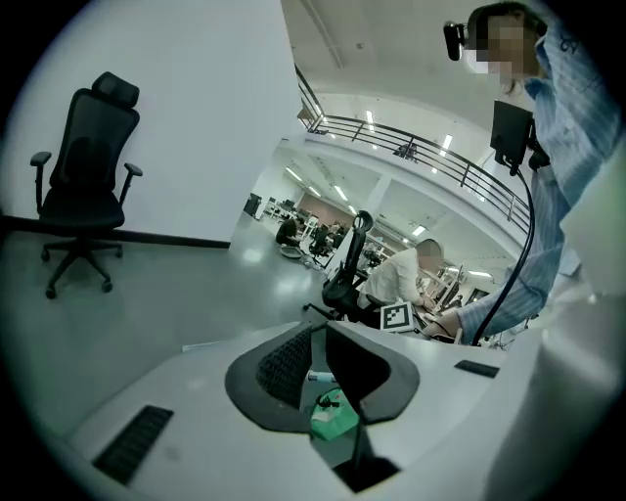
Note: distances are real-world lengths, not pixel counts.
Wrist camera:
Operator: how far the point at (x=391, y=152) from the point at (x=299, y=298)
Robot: 343 centimeters
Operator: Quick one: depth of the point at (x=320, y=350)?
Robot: 110 centimeters
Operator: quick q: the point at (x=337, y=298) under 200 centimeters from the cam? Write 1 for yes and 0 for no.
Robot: 1
